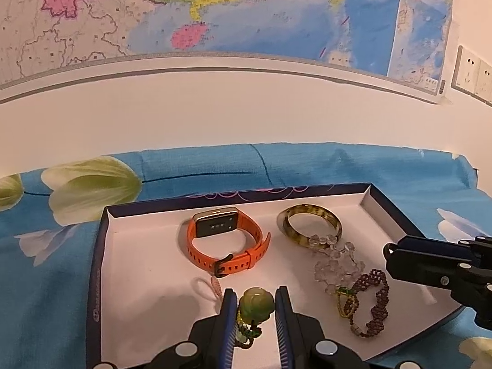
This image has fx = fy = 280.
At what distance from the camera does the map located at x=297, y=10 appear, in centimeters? 24.0 cm
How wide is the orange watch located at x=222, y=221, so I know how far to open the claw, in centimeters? 6.8 cm
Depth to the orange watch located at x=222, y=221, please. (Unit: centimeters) 25.0 cm
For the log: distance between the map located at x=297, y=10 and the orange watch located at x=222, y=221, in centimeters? 25.2 cm
